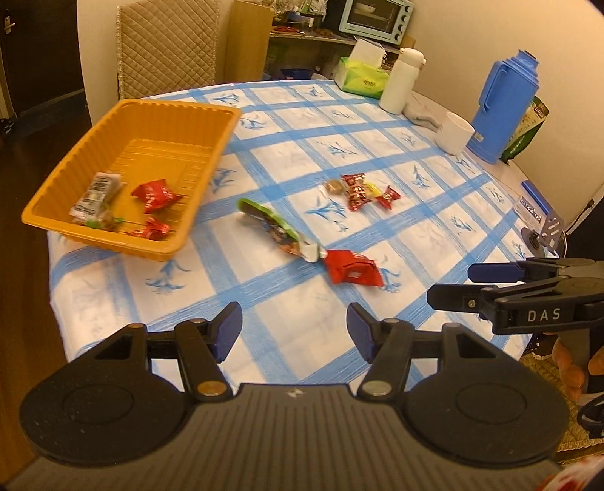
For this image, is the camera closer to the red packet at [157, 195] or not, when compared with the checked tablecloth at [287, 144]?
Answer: yes
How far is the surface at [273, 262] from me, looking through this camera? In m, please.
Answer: 0.315m
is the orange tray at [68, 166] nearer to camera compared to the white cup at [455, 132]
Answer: yes
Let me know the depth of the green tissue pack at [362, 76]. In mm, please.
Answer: 653mm
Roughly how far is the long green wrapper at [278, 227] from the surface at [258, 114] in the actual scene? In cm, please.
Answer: 30.7cm
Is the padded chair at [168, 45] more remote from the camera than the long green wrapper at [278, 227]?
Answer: yes
